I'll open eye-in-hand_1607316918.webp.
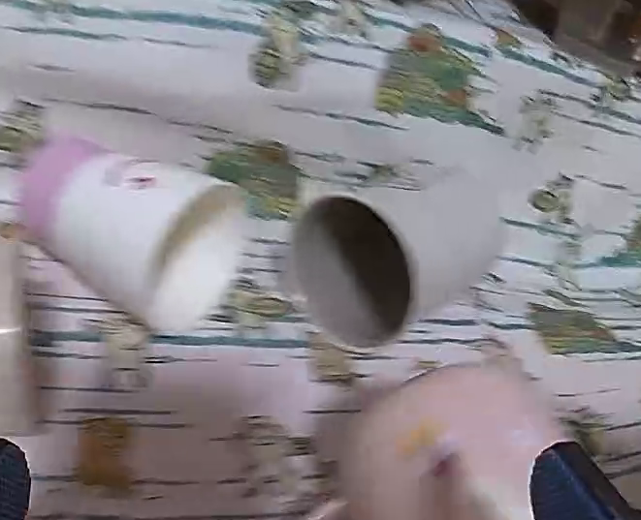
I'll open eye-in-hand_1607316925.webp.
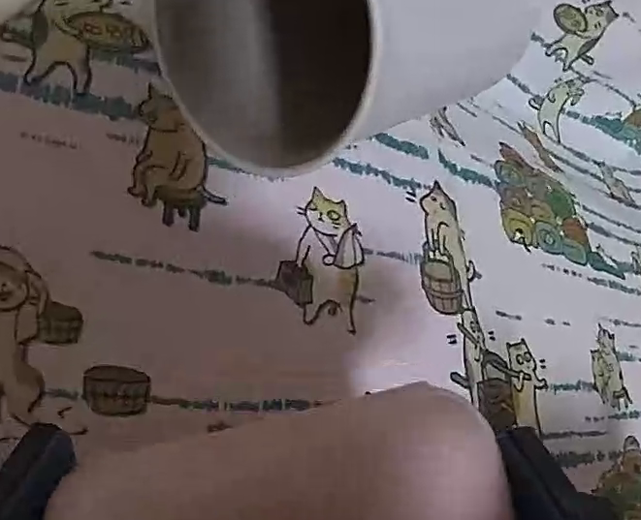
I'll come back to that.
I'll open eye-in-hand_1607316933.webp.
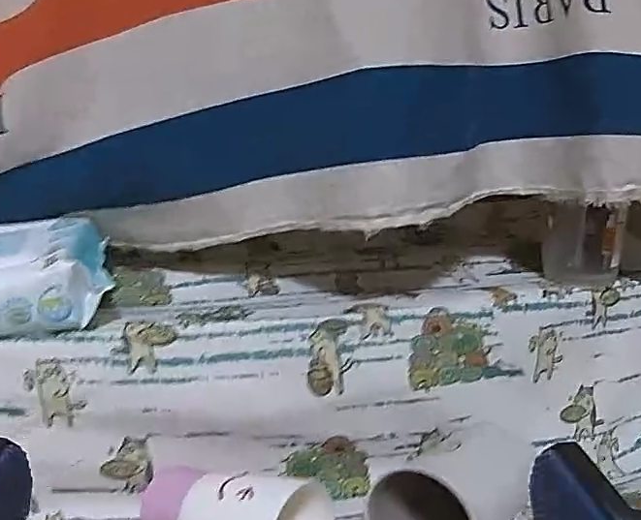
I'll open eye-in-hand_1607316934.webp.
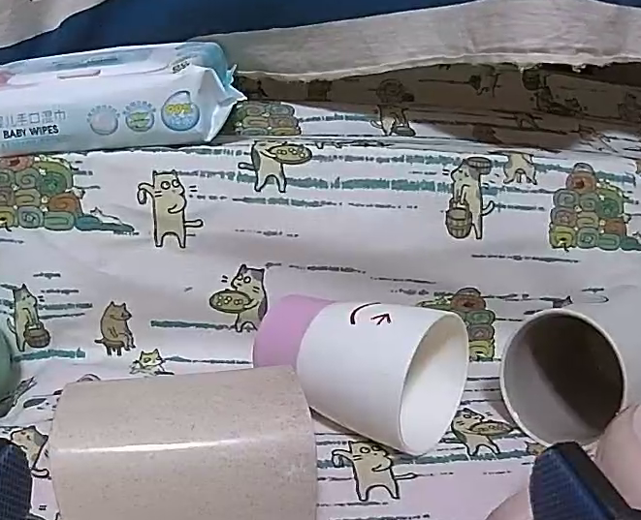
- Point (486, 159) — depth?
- 39.3 cm
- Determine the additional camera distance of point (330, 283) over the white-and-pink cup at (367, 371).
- 10.8 cm
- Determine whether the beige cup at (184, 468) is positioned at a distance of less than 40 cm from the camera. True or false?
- true
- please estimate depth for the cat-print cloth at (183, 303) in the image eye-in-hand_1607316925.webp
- 15.4 cm
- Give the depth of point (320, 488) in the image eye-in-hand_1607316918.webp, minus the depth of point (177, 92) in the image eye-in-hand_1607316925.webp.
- 6.1 cm
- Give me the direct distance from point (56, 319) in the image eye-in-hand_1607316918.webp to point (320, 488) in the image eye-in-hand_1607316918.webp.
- 15.2 cm
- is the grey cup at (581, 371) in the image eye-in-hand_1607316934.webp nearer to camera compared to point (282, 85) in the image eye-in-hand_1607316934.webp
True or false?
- true
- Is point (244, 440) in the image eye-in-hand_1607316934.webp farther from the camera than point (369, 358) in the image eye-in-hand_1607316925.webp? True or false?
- true
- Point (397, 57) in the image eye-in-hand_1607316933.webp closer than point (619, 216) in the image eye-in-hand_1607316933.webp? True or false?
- true
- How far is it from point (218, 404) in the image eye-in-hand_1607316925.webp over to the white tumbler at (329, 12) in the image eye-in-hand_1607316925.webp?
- 13.4 cm
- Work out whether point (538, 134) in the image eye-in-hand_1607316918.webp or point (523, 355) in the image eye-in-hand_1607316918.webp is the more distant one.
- point (538, 134) in the image eye-in-hand_1607316918.webp
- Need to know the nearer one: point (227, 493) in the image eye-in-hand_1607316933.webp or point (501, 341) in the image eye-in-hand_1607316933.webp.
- point (227, 493) in the image eye-in-hand_1607316933.webp
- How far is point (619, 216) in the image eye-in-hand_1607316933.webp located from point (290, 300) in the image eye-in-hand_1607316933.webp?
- 29.6 cm
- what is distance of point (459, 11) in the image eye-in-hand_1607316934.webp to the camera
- 38.5 cm
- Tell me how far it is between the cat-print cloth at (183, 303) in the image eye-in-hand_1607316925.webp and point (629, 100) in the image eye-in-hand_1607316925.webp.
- 35.9 cm
